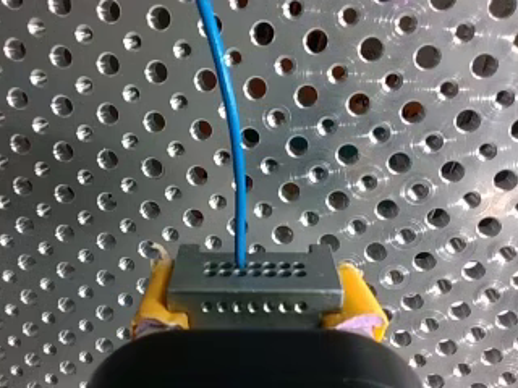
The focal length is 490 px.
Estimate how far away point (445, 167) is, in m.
0.195
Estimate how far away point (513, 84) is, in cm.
17.6
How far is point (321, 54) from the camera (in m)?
0.182
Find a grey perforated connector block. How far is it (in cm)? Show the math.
Position in the image: (275, 295)
Edges: (169, 286), (340, 286)
Apparent span = 340 - 169 = 171 px
Actual span ≈ 4.0 cm
Depth = focal length * actual span / apparent span = 490 * 4.0 / 171 = 11.5 cm
